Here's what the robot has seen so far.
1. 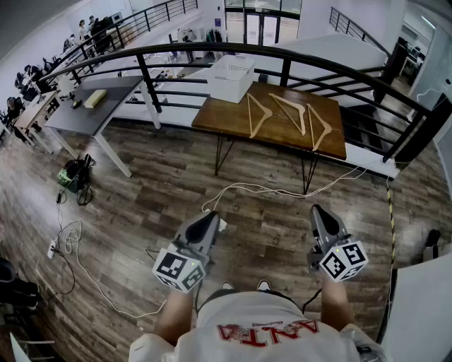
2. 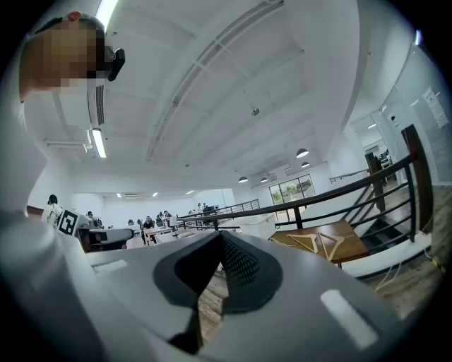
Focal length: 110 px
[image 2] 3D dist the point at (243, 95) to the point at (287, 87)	1.28 meters.
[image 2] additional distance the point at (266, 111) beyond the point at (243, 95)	0.62 meters.
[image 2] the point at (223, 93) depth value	2.21 meters.
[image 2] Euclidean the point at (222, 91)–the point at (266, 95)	1.25 meters.
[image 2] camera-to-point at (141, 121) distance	2.18 meters.
